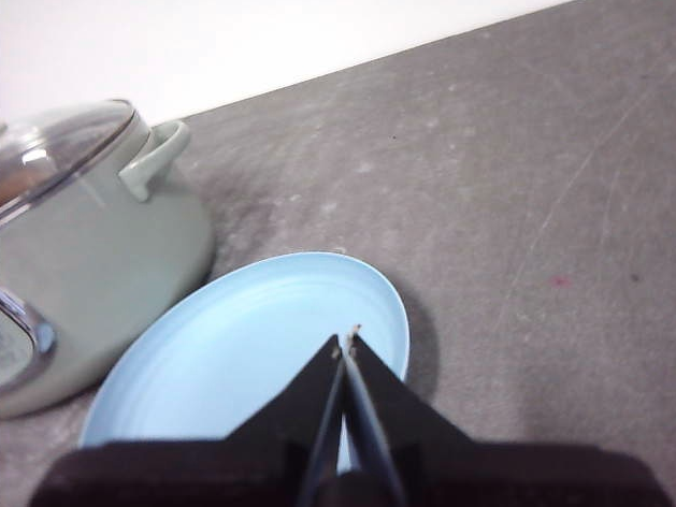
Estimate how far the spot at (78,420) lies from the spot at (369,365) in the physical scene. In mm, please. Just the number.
301
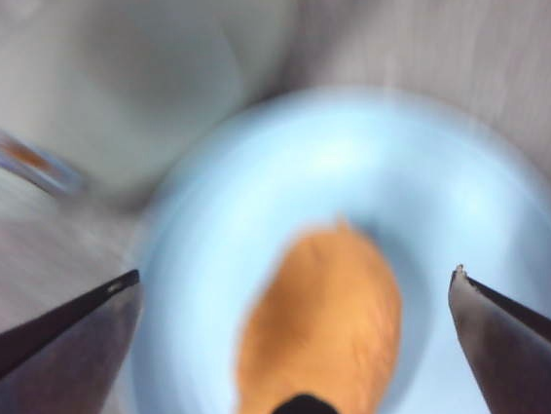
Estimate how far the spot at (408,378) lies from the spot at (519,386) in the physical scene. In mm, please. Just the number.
99
